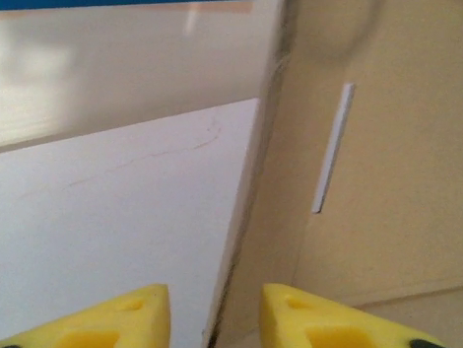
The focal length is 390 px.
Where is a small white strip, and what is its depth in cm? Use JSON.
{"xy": [349, 88], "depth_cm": 16.9}
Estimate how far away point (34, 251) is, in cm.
28.1
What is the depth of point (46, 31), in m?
0.34
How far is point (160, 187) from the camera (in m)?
0.36
